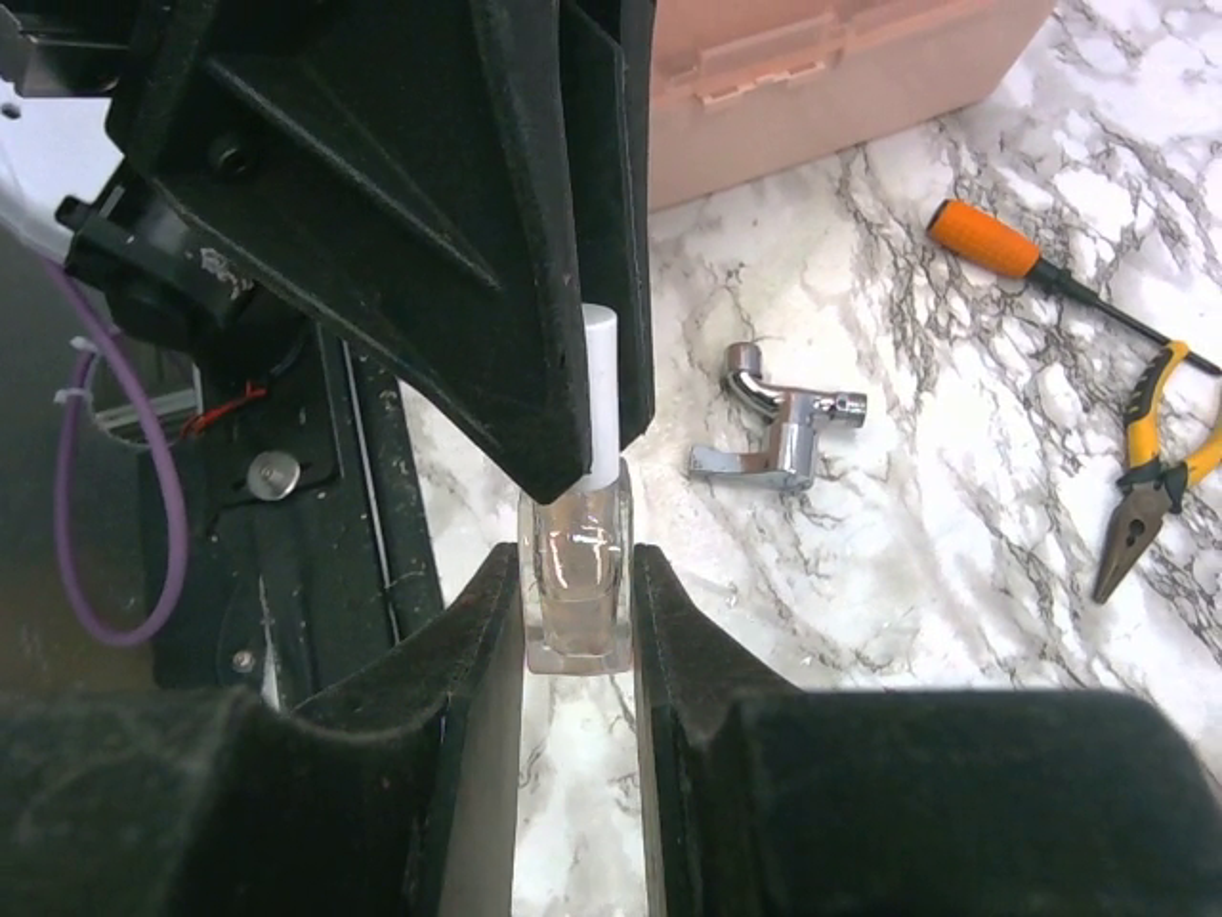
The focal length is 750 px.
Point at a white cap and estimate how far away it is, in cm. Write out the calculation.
Position in the image: (600, 319)
Opposite edges: (596, 490), (604, 305)
Apparent span = √((604 − 596)² + (490 − 305)²) = 185 px
True span ≈ 3.1 cm
Depth = focal length × true span / apparent span = 750 × 3.1 / 185 = 12.6 cm
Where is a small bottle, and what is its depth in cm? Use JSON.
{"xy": [575, 543], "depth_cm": 12.9}
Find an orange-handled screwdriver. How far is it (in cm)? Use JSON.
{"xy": [978, 237], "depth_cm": 44.0}
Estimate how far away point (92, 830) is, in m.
0.03
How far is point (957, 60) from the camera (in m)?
0.43
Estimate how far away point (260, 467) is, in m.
0.42
